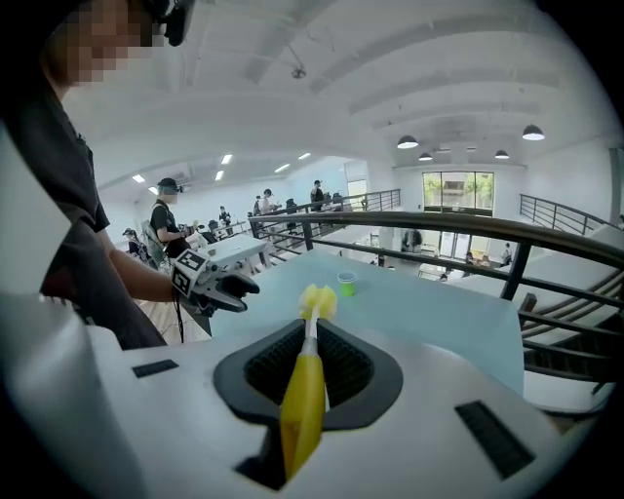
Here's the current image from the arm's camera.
depth at the spot at (311, 350)	9.2 centimetres
the spot at (370, 313) distance to camera	46.2 centimetres
range the spot at (370, 313) to the spot at (214, 251)	178.1 centimetres
